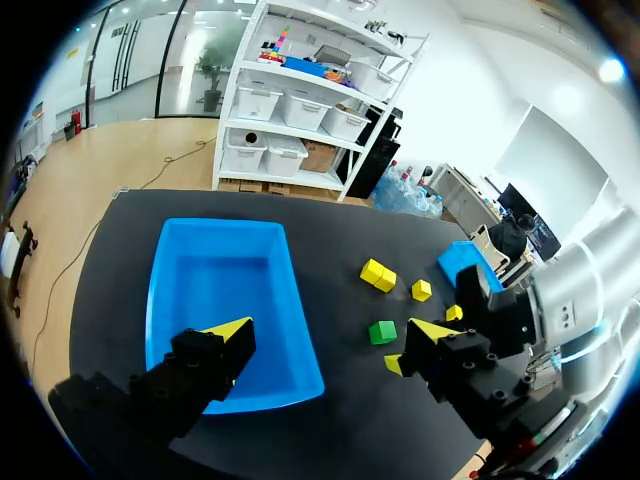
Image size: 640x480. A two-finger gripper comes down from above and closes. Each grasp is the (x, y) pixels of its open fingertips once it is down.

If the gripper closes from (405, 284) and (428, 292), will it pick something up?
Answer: Yes

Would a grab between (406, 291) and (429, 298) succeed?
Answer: Yes

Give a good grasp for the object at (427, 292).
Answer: [[412, 280], [424, 306]]

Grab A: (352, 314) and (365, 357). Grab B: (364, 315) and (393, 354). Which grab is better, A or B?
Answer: B

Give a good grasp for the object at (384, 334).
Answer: [[375, 314], [384, 355]]

